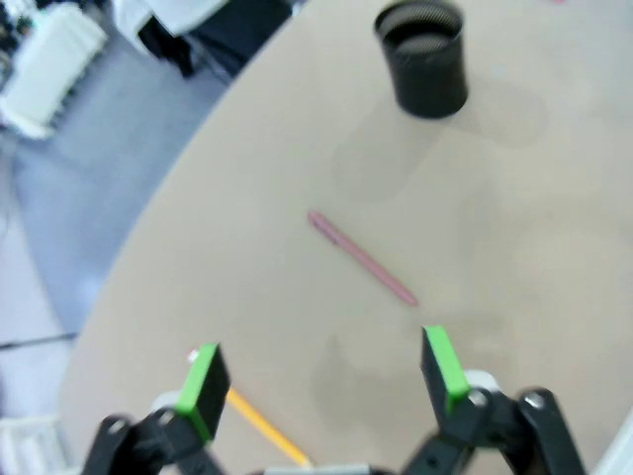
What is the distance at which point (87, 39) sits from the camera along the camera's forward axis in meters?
2.770

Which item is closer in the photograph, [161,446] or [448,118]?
[161,446]

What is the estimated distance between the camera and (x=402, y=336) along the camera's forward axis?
0.988 feet

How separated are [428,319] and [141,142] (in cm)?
232.6

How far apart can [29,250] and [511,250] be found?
11.540 ft

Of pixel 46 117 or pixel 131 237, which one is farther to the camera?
pixel 46 117

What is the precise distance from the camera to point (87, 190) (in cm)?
222.7

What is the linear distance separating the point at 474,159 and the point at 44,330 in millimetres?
2908

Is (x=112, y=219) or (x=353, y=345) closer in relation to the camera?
(x=353, y=345)

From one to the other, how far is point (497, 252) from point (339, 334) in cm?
16.1

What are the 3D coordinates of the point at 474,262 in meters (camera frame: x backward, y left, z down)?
(-0.295, -0.136, 0.016)

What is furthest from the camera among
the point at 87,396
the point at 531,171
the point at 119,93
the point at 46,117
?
the point at 46,117

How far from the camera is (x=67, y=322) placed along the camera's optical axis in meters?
1.949

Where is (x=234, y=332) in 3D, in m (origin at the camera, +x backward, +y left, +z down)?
(-0.362, 0.089, 0.092)

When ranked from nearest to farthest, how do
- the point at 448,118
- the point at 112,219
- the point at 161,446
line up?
the point at 161,446 < the point at 448,118 < the point at 112,219

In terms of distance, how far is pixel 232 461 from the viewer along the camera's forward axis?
32.1 cm

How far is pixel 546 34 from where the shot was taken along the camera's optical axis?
0.320m

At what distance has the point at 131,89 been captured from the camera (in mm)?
2409

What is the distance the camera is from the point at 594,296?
0.245 m

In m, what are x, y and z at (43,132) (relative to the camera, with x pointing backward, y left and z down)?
(-2.810, 2.875, -1.164)

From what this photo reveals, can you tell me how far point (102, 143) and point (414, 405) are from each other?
283.8 centimetres

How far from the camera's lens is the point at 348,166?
0.367 m

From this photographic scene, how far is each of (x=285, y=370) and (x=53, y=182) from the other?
10.795 ft
